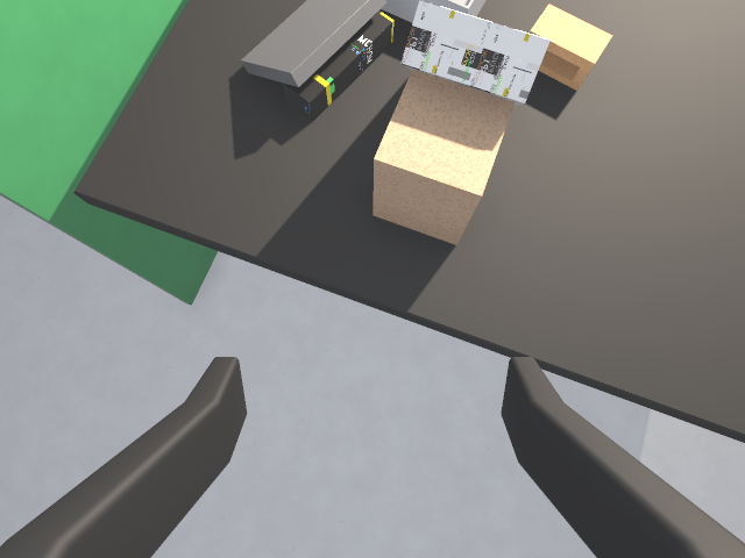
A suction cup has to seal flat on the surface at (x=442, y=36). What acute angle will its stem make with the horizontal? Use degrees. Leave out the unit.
53
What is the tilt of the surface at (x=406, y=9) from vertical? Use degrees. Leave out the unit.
0
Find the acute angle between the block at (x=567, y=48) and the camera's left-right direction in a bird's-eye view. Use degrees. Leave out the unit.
33
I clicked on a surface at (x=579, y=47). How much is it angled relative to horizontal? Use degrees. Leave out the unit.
0
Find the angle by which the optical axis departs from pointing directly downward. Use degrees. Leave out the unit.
16
